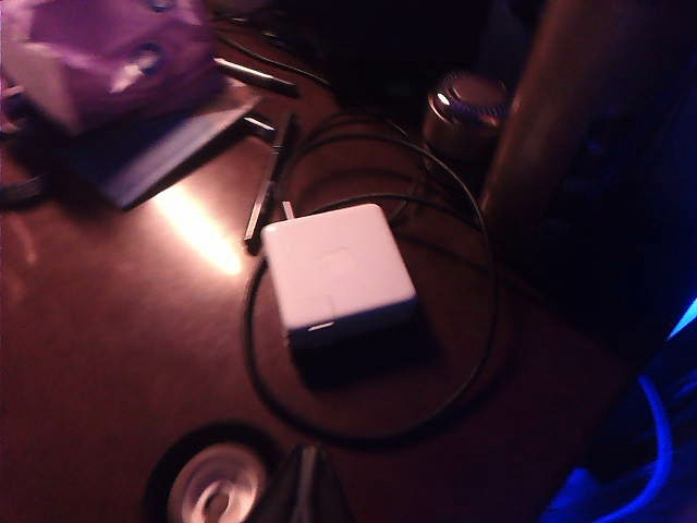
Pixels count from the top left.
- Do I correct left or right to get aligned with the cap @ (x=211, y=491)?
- I'd say left.
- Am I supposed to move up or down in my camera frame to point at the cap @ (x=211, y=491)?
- That's a move down.
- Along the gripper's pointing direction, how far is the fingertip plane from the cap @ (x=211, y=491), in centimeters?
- 6.4 cm forward.
